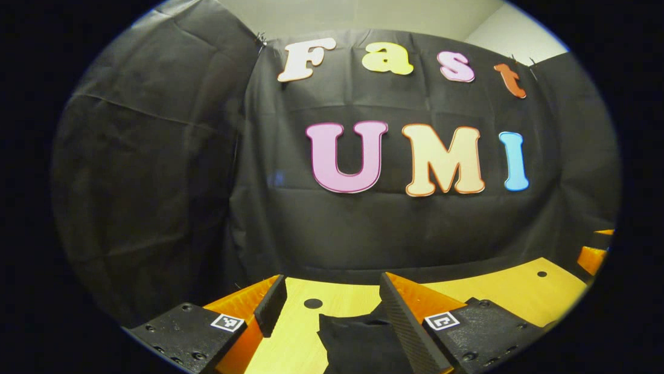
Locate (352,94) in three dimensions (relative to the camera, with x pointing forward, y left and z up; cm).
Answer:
(67.3, -8.2, 41.4)

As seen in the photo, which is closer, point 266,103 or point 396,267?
point 396,267

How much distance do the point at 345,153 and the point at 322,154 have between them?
0.089 metres

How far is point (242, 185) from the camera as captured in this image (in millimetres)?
767

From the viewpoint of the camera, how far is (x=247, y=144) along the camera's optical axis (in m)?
0.769

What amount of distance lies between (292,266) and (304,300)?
0.336 metres

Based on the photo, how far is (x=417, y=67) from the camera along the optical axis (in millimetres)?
604

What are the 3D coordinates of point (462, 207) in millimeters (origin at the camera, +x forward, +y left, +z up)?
(589, -486, -88)

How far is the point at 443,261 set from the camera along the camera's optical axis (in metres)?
0.612

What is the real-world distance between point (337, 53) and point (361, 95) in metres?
0.319

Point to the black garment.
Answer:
(361, 347)

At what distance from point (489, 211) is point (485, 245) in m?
0.164

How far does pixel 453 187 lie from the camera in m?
0.594

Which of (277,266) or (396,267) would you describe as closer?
(396,267)

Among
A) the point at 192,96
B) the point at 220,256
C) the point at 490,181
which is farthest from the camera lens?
the point at 220,256

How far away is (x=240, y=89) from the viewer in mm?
724

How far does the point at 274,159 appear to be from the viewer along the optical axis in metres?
0.764

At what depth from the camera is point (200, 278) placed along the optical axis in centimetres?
47.4

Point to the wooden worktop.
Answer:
(509,295)
